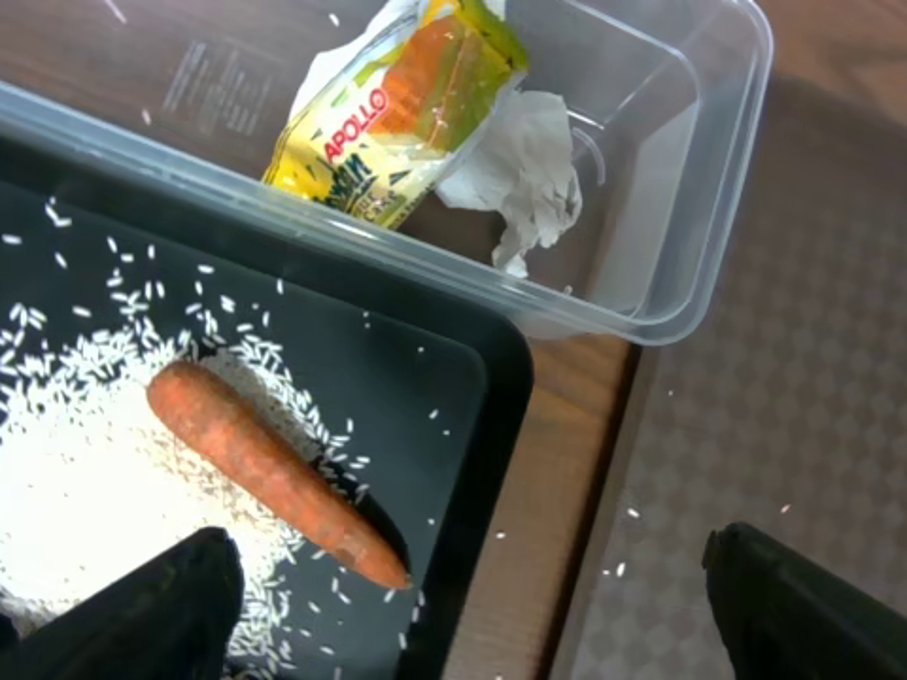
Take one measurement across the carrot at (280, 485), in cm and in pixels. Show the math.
Physical size ≈ 12.1 cm
Endpoints: (161, 370), (384, 586)
Apparent size = √((384 − 161)² + (586 − 370)²) = 310 px
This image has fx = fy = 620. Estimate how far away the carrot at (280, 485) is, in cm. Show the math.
Distance = focal length × physical size / apparent size = 620 × 12.1 / 310 = 24.2 cm
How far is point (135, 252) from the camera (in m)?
0.256
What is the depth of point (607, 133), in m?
0.301
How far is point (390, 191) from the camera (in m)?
0.232
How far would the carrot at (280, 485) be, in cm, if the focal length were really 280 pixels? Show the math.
Distance = focal length × physical size / apparent size = 280 × 12.1 / 310 = 10.9 cm
